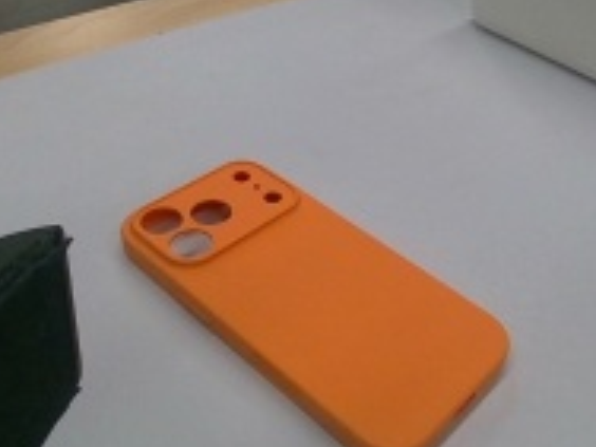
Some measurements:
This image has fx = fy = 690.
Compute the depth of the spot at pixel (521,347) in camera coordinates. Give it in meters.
About 0.25 m

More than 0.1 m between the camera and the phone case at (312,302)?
Yes

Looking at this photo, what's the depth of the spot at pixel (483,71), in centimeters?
About 42 cm

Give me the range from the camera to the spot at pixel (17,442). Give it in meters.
About 0.08 m

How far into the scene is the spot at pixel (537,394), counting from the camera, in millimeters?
About 238 mm

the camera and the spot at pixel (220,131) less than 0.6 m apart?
Yes

